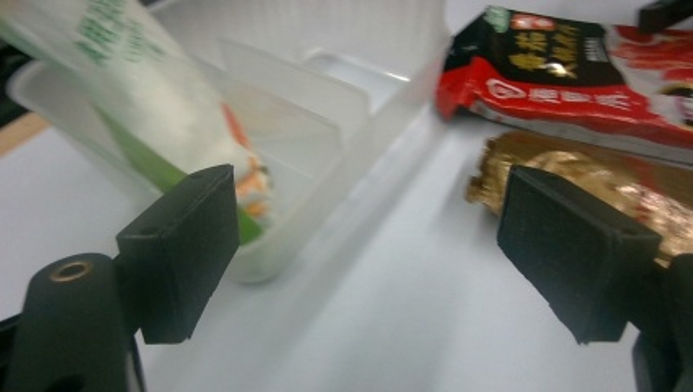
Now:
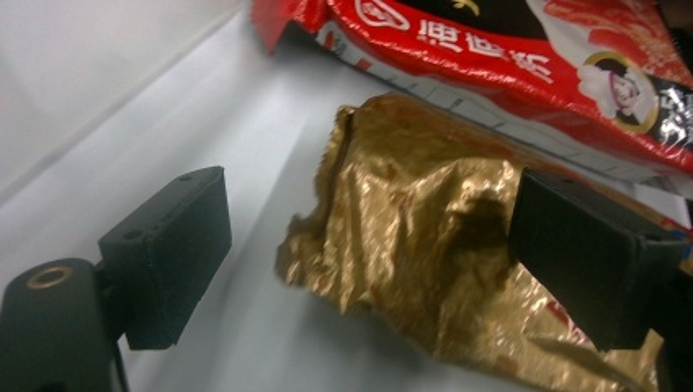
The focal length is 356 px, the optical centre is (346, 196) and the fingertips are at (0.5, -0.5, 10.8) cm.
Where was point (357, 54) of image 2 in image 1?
[494, 114]
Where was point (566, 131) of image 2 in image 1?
[646, 138]
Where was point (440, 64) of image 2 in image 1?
[544, 112]
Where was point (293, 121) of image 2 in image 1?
[461, 151]
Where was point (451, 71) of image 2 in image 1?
[552, 114]
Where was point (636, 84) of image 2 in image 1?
out of view
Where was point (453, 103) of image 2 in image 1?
[559, 132]
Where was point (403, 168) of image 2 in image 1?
[520, 158]
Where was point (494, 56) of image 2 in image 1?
[583, 101]
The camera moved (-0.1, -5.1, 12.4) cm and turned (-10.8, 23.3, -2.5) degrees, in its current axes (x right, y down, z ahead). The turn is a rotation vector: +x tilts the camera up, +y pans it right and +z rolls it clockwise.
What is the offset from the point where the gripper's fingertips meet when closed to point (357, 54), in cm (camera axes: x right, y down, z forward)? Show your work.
Match in image 1: (494, 114)
Lens distortion: small
With the camera's turn undone = (494, 114) rotated by (10.8, -23.3, 2.5) degrees = (350, 52)
Parallax in x = 350 - 357 = -7 px, too small to triangulate
Depth: about 13.5 cm
Right of the camera = (x - centre x) * depth / focal length = (357 - 346) * 13.5 / 356 = 0.4 cm
Down from the camera = (y - centre y) * depth / focal length = (54 - 196) * 13.5 / 356 = -5.4 cm
From the fingertips = (right, down, depth) - fingertips = (0.4, -5.4, 13.5) - (0.5, -0.5, 10.8) = (-0.1, -4.9, 2.7) cm
Between the fingers? no
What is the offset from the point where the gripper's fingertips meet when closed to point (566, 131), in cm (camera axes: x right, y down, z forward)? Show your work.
Match in image 1: (646, 138)
Lens distortion: small
With the camera's turn undone = (646, 138) rotated by (10.8, -23.3, 2.5) degrees = (463, 94)
Parallax in x = 463 - 566 = -103 px
Pixels from centre = 463 - 346 = 117 px
Depth = (focal length * move right - pixels from centre * move ahead) / parallax = (356 * (-0.1) - 117 * 12.4) / (-103) = (-35.6 - 1450.8) / (-103) = -1486.4 / (-103) = 14.4 cm
Right of the camera = (x - centre x) * depth / focal length = (566 - 346) * 14.4 / 356 = 8.9 cm
Down from the camera = (y - centre y) * depth / focal length = (131 - 196) * 14.4 / 356 = -2.6 cm
From the fingertips = (right, down, depth) - fingertips = (8.9, -2.6, 14.4) - (0.5, -0.5, 10.8) = (8.4, -2.1, 3.6) cm
Between the fingers? no
